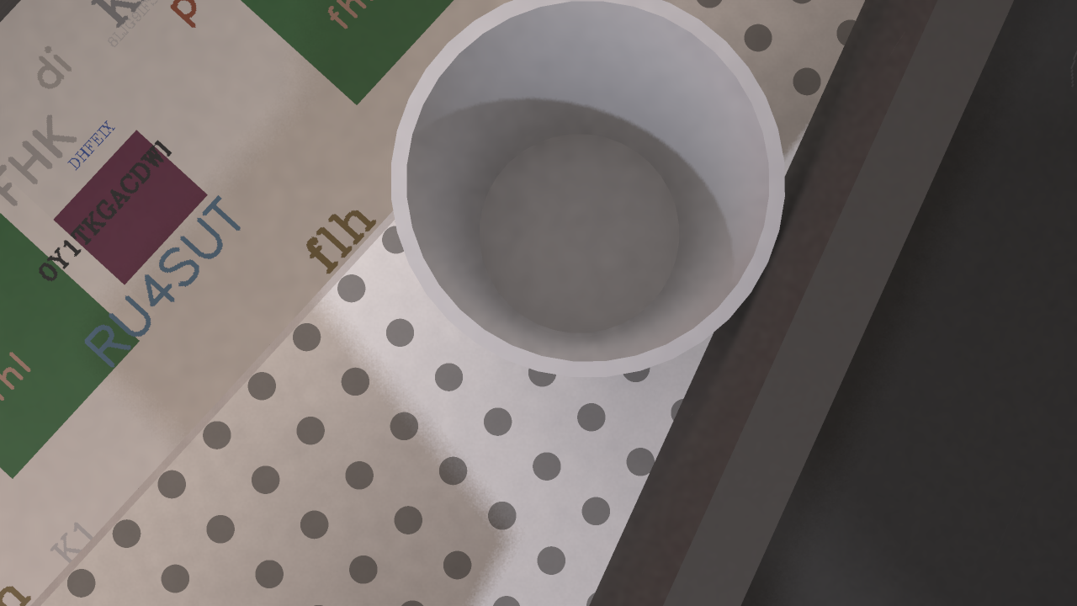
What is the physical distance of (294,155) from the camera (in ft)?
3.915

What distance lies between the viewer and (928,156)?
0.332m

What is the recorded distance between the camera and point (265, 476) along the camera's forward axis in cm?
54.8

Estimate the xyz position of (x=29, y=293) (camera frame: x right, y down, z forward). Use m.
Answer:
(-0.256, -0.005, 1.188)

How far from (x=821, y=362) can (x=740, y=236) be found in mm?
142

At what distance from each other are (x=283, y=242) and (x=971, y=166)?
26.76 inches

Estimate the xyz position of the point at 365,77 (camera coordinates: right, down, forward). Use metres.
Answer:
(-0.088, -0.115, 1.196)

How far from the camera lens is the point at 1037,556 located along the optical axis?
1.785ft

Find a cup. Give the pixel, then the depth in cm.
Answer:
(587, 183), 54.9 cm

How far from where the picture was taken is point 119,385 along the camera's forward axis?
118.5 cm

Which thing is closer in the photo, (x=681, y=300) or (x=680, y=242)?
(x=681, y=300)

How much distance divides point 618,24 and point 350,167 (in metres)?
0.738

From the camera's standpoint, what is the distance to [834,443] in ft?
1.791

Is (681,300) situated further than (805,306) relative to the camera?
Yes

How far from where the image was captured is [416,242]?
1.468ft

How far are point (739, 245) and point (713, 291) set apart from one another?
0.035 ft

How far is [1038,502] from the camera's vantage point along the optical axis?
1.787ft

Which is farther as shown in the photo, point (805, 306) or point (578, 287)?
point (578, 287)
